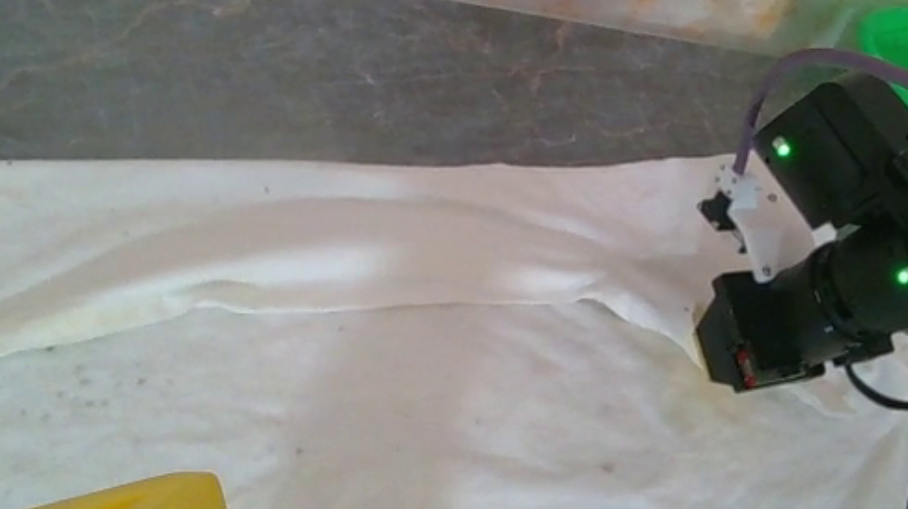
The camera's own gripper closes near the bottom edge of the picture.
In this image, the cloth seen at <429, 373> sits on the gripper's left.
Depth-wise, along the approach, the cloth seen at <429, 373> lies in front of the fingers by twenty-nine centimetres.
